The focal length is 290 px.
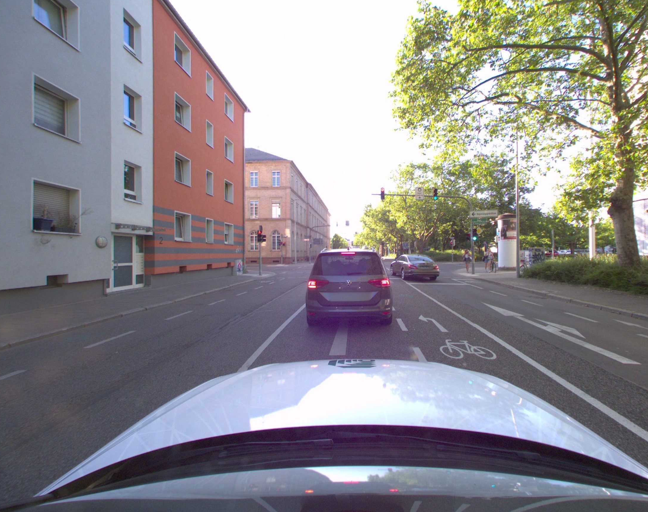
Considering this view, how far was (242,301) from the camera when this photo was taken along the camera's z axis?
32.0 feet

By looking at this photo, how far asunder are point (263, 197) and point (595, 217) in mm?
34199

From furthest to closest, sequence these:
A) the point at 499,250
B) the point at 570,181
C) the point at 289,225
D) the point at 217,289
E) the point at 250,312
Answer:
the point at 289,225, the point at 499,250, the point at 570,181, the point at 217,289, the point at 250,312

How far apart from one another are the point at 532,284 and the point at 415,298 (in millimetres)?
7104

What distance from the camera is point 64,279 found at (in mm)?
9088

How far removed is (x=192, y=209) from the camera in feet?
50.1

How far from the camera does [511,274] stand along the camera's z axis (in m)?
16.9

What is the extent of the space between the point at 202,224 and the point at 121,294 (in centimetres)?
605

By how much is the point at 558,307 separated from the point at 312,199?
51.3 meters

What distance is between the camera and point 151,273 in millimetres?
12591

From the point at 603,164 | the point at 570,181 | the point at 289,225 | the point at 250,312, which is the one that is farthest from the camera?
the point at 289,225

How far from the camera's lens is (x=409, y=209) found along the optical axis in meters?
47.6

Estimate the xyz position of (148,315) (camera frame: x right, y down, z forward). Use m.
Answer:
(-4.52, 1.52, 7.95)

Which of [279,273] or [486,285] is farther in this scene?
[279,273]

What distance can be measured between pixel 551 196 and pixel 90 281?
2083 cm

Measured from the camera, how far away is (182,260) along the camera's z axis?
47.3 feet

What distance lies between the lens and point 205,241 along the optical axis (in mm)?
16518

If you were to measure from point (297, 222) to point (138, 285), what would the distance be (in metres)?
31.2

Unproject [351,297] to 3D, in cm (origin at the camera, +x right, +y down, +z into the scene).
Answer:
(54, 77, 539)

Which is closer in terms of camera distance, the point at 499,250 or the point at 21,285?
the point at 21,285

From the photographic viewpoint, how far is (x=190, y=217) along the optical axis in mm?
15119

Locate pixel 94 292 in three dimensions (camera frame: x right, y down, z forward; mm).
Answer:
(-7425, 1155, 10076)

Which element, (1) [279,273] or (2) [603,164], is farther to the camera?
(1) [279,273]
